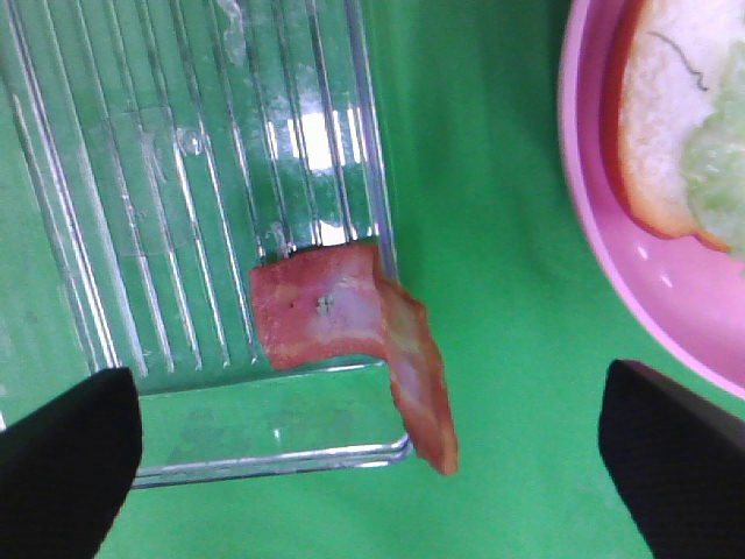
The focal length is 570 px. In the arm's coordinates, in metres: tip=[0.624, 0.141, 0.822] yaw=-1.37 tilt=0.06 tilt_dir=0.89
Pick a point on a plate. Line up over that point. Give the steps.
Plate: pixel (683, 288)
Spot straight below the gripper: (375, 266)
Error right in the picture ≈ 0.104 m
Error up in the picture ≈ -0.002 m
Picture right, in the arm's axes = (cos(yaw), sin(yaw)) = (cos(-1.37), sin(-1.37)) = (0.199, -0.980)
Picture up, in the arm's axes = (-sin(yaw), cos(yaw)) = (0.980, 0.199)
Move = error right · picture right + error up · picture up = 0.104 · (0.199, -0.980) + (-0.002) · (0.980, 0.199) = (0.019, -0.102) m
Goal = tip + move = (0.624, 0.141) + (0.019, -0.102) = (0.643, 0.039) m
Distance to move = √(0.019² + (-0.102)²) = 0.104 m
Already lined up (within 0.02 m)? 0.104 ≥ 0.02, so no
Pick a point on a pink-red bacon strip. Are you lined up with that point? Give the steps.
Pink-red bacon strip: pixel (324, 303)
Spot straight below the gripper: (375, 266)
Error right in the picture ≈ -0.018 m
Error up in the picture ≈ -0.016 m
Picture right, in the arm's axes = (cos(yaw), sin(yaw)) = (cos(-1.37), sin(-1.37)) = (0.199, -0.980)
Picture up, in the arm's axes = (-sin(yaw), cos(yaw)) = (0.980, 0.199)
Move = error right · picture right + error up · picture up = -0.018 · (0.199, -0.980) + (-0.016) · (0.980, 0.199) = (-0.019, 0.014) m
Goal = tip + move = (0.624, 0.141) + (-0.019, 0.014) = (0.605, 0.155) m
Distance to move = √((-0.019)² + 0.014²) = 0.024 m
Lined up (within 0.02 m)? 0.024 ≥ 0.02, so no
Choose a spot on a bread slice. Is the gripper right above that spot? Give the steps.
Bread slice: pixel (671, 43)
Spot straight below the gripper: (375, 266)
Error right in the picture ≈ 0.082 m
Error up in the picture ≈ 0.075 m
Picture right, in the arm's axes = (cos(yaw), sin(yaw)) = (cos(-1.37), sin(-1.37)) = (0.199, -0.980)
Picture up, in the arm's axes = (-sin(yaw), cos(yaw)) = (0.980, 0.199)
Move = error right · picture right + error up · picture up = 0.082 · (0.199, -0.980) + 0.075 · (0.980, 0.199) = (0.090, -0.065) m
Goal = tip + move = (0.624, 0.141) + (0.090, -0.065) = (0.714, 0.076) m
Distance to move = √(0.090² + (-0.065)²) = 0.111 m
Lined up (within 0.02 m)? 0.111 ≥ 0.02, so no
